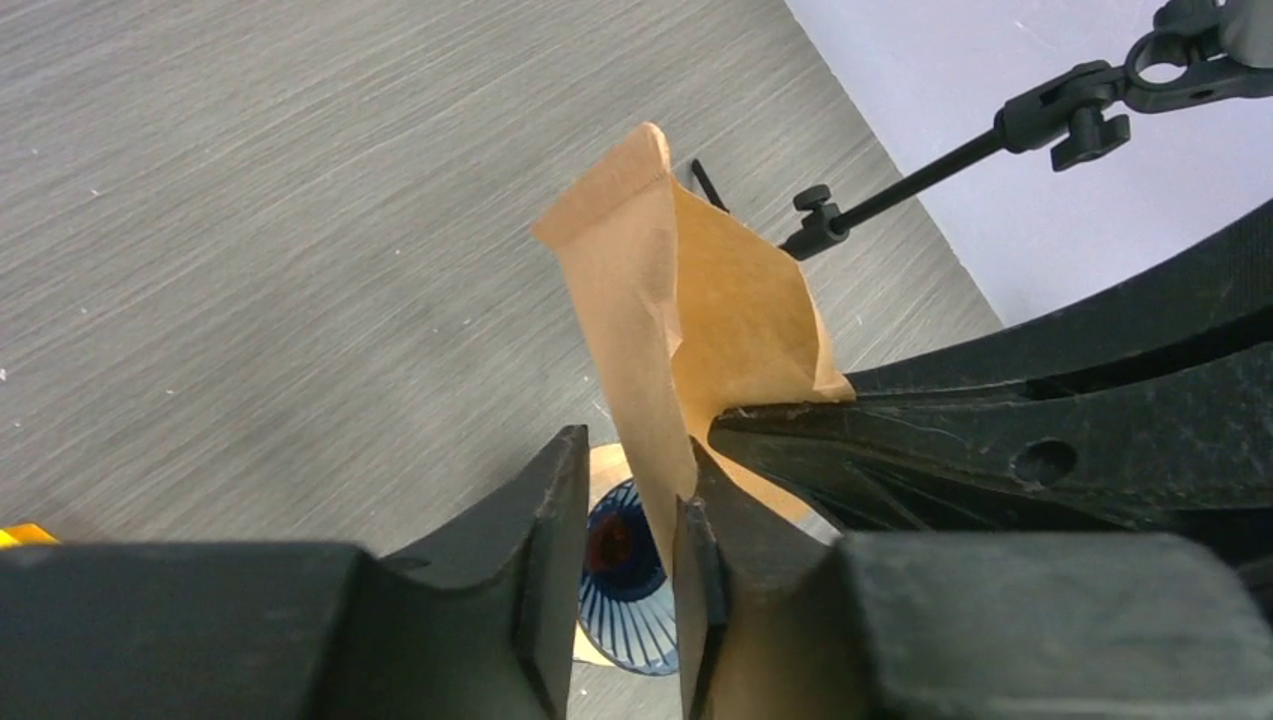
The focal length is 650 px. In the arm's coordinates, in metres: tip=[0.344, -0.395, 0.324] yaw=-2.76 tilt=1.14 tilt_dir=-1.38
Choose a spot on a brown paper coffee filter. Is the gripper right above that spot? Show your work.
Brown paper coffee filter: pixel (704, 333)
Going straight down, the gripper lands at: (625, 441)
Error right in the picture ≈ 0.011 m
Error up in the picture ≈ 0.022 m
Picture right, in the arm's axes = (cos(yaw), sin(yaw)) = (cos(-2.76), sin(-2.76)) = (-0.928, -0.372)
Picture up, in the arm's axes = (-sin(yaw), cos(yaw)) = (0.372, -0.928)
Move = error right · picture right + error up · picture up = 0.011 · (-0.928, -0.372) + 0.022 · (0.372, -0.928) = (-0.002, -0.025) m
Target = tip + move = (0.344, -0.395) + (-0.002, -0.025) = (0.342, -0.420) m
Length of the move = √((-0.002)² + (-0.025)²) = 0.025 m
Lined up (within 0.02 m)? 0.025 ≥ 0.02, so no
